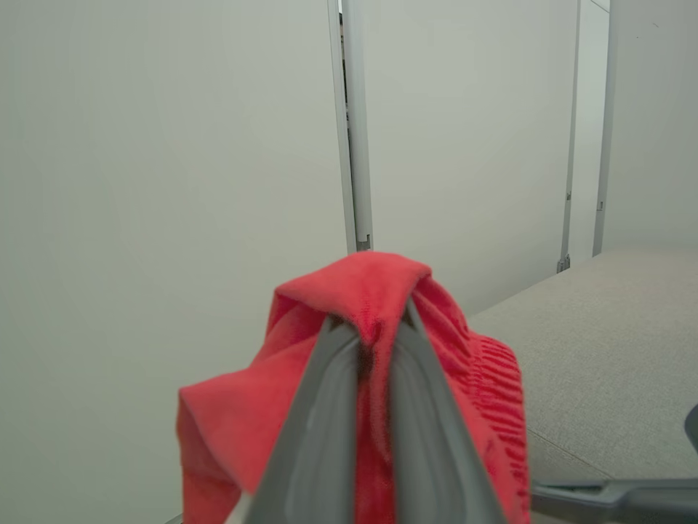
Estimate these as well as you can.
### For this image, is pixel (130,313) less than 30 inches away from the camera?
Yes

### ok so pixel (649,70) and pixel (267,27), which one is further away from the camera in this shot
Pixel (649,70)

### Please determine how far apart pixel (130,313) and pixel (608,439) are.
Around 26.4 inches

### Which one is closer up, pixel (512,42) or pixel (211,248)?
Pixel (211,248)

